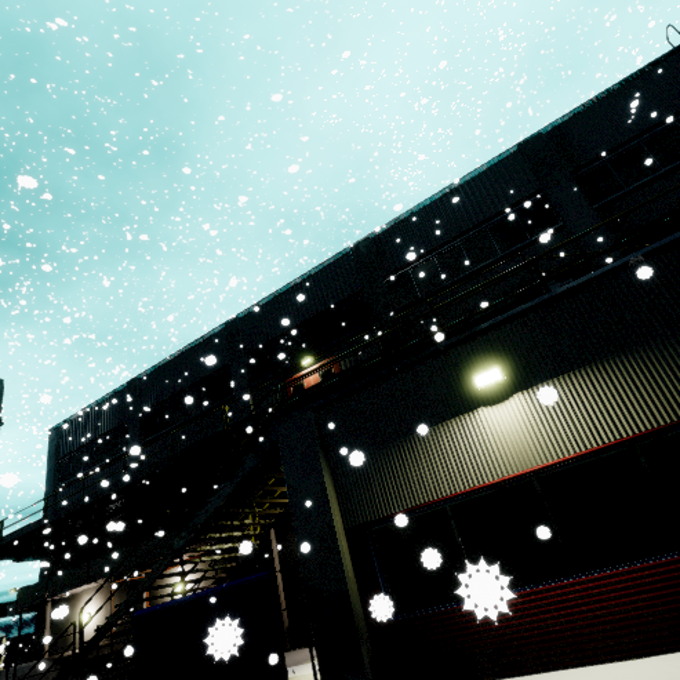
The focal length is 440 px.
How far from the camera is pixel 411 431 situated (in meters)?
8.06

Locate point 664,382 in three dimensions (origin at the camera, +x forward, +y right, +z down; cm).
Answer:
(629, 468, 62)

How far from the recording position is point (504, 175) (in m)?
17.7

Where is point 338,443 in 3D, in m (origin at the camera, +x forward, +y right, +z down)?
(8.78, -0.03, 2.07)

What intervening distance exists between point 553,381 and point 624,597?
10.1 ft

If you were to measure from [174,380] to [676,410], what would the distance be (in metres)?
23.2

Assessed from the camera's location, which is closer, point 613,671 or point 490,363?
point 613,671

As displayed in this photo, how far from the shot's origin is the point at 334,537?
7.98 metres

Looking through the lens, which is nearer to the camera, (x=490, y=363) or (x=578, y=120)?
(x=490, y=363)

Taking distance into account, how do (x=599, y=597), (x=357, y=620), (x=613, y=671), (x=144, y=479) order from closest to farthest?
(x=613, y=671) → (x=599, y=597) → (x=357, y=620) → (x=144, y=479)

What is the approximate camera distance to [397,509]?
25.4ft

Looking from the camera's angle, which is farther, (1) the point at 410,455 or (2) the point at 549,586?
(1) the point at 410,455

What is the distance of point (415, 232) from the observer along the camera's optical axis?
1913 centimetres

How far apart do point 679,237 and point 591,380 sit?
2452mm

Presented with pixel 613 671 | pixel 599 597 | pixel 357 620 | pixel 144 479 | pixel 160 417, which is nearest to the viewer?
pixel 613 671

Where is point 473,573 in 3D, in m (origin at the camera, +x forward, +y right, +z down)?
(1.61, 0.50, 0.86)

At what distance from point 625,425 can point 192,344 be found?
72.0 feet

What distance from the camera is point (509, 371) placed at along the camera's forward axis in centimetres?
747

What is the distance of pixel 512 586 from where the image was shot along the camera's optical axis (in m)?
6.60

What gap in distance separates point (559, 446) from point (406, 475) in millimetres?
2591

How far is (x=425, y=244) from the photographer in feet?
61.3

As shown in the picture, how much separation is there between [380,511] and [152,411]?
2039 centimetres

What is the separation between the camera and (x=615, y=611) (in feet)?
19.0
